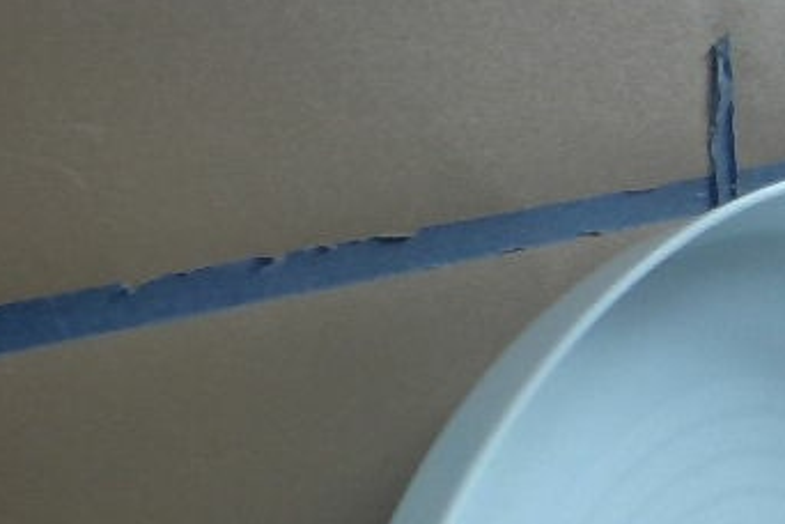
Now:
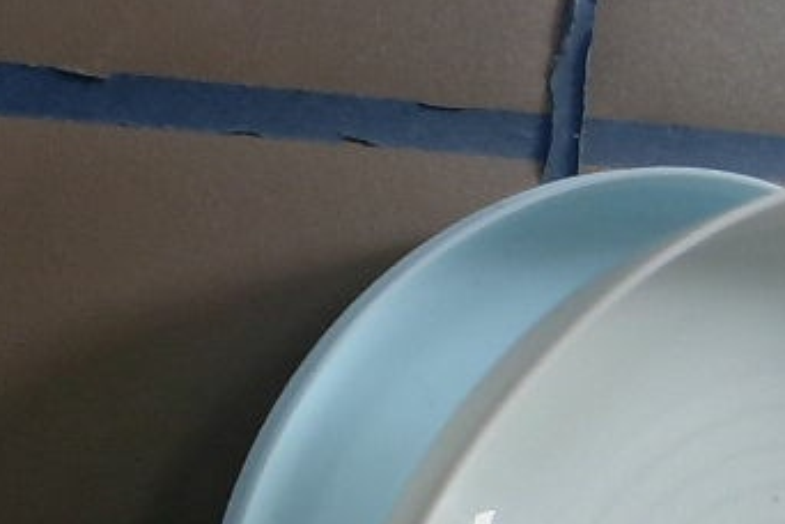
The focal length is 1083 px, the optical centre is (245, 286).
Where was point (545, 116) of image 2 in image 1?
[711, 177]
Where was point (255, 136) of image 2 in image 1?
[519, 252]
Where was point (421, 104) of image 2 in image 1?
[627, 193]
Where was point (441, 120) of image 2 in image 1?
[643, 202]
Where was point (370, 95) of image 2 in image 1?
[592, 196]
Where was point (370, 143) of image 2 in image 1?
[598, 234]
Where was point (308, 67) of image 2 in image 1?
[547, 187]
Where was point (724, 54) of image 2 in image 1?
out of view
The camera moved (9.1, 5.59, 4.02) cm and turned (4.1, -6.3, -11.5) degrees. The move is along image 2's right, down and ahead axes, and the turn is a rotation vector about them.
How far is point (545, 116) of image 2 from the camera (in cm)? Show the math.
In image 1: (711, 177)
Lens distortion: small
With the camera's turn undone = (711, 177) rotated by (-4.1, 6.3, 11.5) degrees = (864, 363)
Shift in x = 864 - 545 = 319 px
Pixels from centre = 864 - 245 = 619 px
Depth = (focal length * move right - pixels from centre * move ahead) / shift = (1083 * 9.1 - 619 * 4.02) / 319 = (9855.3 - 2488.38) / 319 = 7366.92 / 319 = 23.1 cm
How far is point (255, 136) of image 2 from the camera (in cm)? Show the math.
In image 1: (519, 252)
Lens distortion: small
With the camera's turn undone = (519, 252) rotated by (-4.1, 6.3, 11.5) degrees = (643, 399)
Shift in x = 643 - 255 = 388 px
Pixels from centre = 643 - 245 = 398 px
Depth = (focal length * move right - pixels from centre * move ahead) / shift = (1083 * 9.1 - 398 * 4.02) / 388 = (9855.3 - 1599.96) / 388 = 8255.34 / 388 = 21.3 cm
